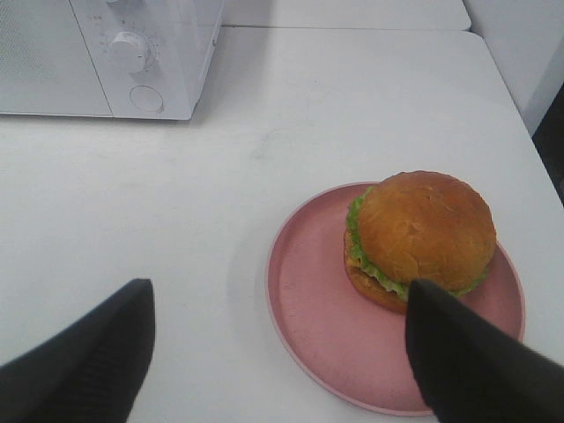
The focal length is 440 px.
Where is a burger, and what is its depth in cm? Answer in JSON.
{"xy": [423, 231], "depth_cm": 32.0}
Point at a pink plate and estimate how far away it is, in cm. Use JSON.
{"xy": [308, 292], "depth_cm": 38.7}
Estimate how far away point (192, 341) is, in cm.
36.4
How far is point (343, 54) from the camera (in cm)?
64.0
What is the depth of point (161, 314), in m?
0.380
